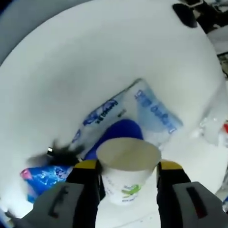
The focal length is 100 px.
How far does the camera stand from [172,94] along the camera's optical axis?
0.16 metres

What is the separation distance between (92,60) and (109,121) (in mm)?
95

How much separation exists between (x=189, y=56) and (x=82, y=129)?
25.5 centimetres

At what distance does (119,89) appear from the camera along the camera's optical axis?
150 millimetres

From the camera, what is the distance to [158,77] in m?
0.15

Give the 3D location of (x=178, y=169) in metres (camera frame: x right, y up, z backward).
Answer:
(0.057, -0.051, -0.070)

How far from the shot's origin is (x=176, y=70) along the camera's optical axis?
0.16m

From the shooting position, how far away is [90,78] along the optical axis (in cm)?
14.3

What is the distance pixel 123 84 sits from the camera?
149mm

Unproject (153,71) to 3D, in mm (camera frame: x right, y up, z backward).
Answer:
(64, 72, -153)

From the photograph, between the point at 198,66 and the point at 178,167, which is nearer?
the point at 178,167

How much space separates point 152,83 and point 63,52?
15.5 centimetres

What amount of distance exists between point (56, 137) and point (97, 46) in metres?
0.15

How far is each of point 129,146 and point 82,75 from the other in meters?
0.11

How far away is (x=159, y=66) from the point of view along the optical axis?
15.3 centimetres

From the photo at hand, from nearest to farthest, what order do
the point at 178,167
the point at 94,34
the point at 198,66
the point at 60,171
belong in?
the point at 178,167
the point at 60,171
the point at 94,34
the point at 198,66

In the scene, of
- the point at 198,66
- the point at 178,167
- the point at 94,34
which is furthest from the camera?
the point at 198,66

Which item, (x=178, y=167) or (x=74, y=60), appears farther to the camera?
(x=74, y=60)

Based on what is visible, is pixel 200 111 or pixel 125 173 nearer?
pixel 125 173

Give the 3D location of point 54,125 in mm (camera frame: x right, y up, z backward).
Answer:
(-93, -17, -143)

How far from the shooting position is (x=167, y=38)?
5.86 inches

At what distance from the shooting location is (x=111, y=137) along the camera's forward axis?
144mm

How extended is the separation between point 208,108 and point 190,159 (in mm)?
140
